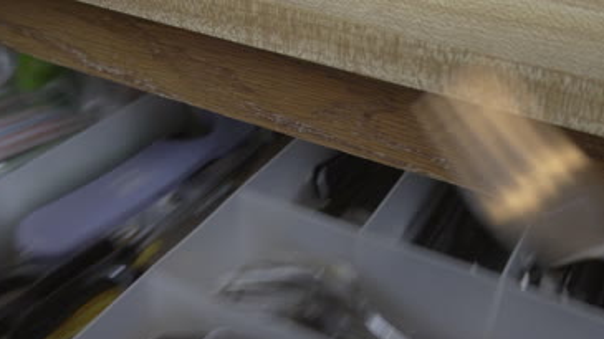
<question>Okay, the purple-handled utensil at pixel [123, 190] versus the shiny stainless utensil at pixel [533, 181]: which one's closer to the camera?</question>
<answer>The shiny stainless utensil</answer>
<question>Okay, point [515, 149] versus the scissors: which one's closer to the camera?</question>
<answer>Point [515, 149]</answer>
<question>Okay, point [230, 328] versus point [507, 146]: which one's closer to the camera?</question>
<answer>Point [507, 146]</answer>
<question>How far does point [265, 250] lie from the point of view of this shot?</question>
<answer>Roughly 47.3 cm</answer>
